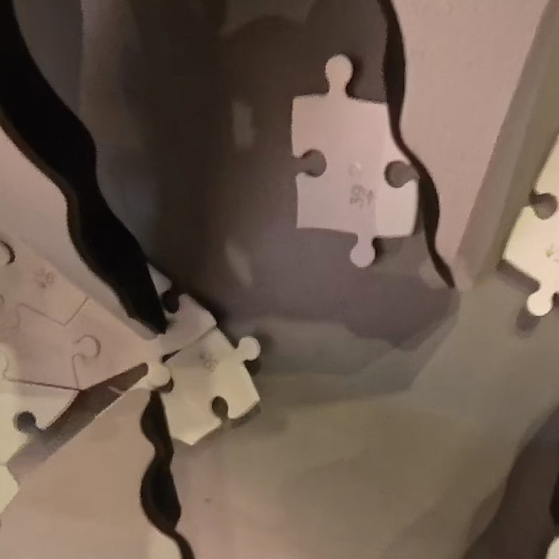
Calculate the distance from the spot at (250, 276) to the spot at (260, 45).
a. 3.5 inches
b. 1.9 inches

b

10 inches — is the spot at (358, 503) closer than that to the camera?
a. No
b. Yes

b

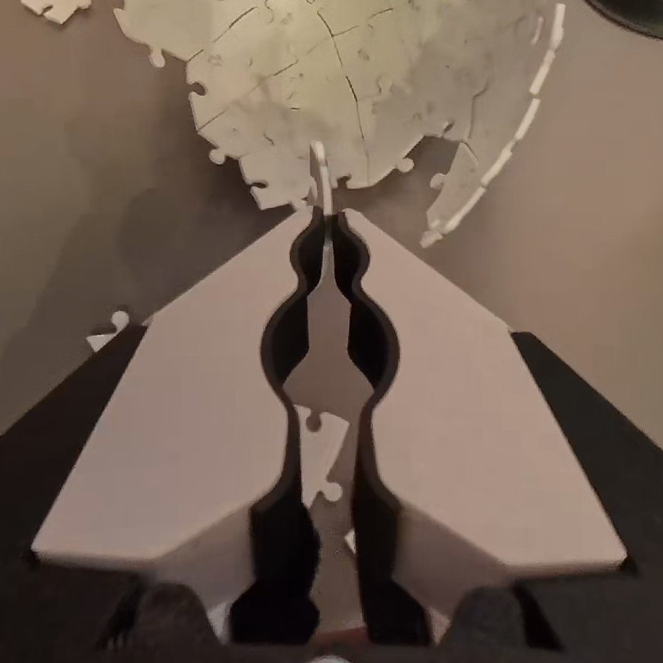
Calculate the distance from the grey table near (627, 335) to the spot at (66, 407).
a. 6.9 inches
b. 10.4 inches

a

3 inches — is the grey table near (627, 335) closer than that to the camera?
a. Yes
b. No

b

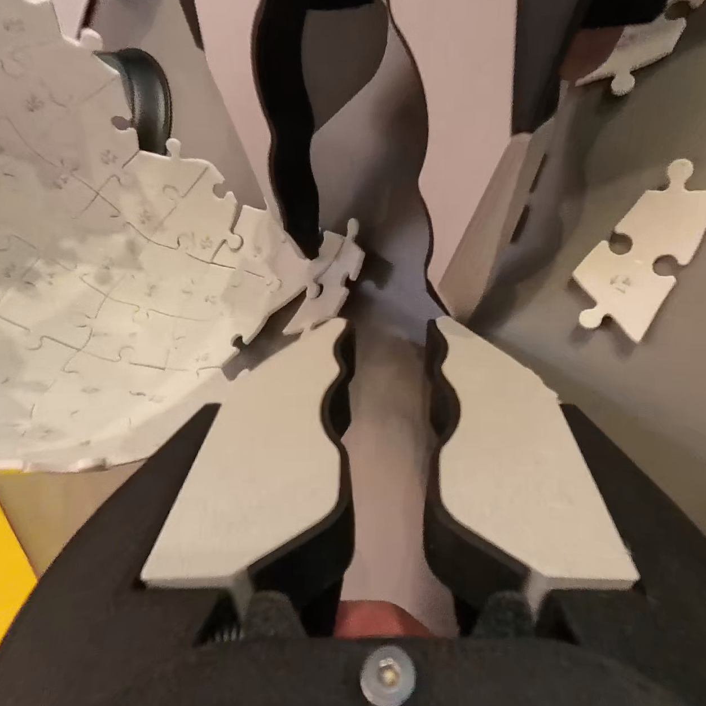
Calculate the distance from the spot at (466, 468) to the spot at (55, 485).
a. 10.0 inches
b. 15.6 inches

a

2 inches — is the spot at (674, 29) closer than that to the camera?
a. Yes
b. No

b

